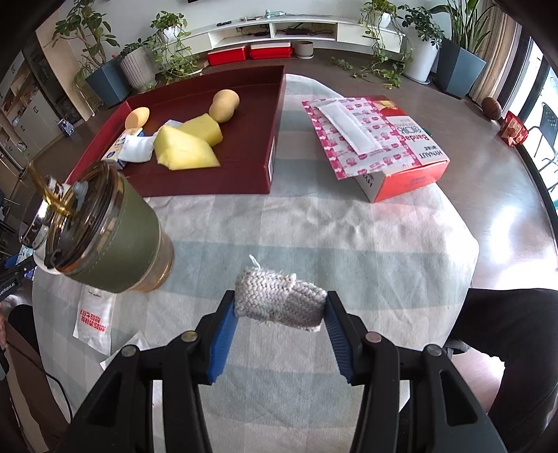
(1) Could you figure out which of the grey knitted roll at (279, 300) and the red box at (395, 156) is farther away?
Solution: the red box
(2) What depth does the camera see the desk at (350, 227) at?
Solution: 192 mm
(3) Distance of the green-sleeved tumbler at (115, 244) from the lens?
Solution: 107 mm
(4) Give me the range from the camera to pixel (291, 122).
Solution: 270 mm
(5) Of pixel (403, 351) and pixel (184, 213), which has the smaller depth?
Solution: pixel (403, 351)
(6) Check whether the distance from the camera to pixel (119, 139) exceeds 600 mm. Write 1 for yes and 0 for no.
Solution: 0
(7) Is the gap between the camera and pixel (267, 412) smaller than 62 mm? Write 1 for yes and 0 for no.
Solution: 0
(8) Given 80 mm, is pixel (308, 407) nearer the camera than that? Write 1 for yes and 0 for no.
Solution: 0
